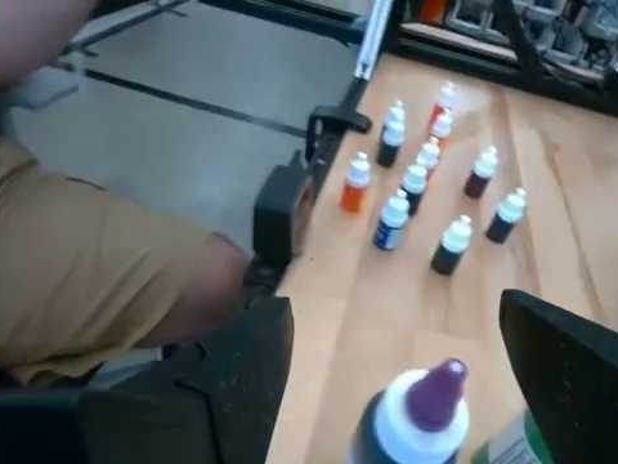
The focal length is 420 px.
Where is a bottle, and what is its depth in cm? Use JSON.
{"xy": [412, 429], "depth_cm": 12.2}
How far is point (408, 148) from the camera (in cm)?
42.4
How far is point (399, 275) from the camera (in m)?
0.296
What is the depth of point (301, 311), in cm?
25.8
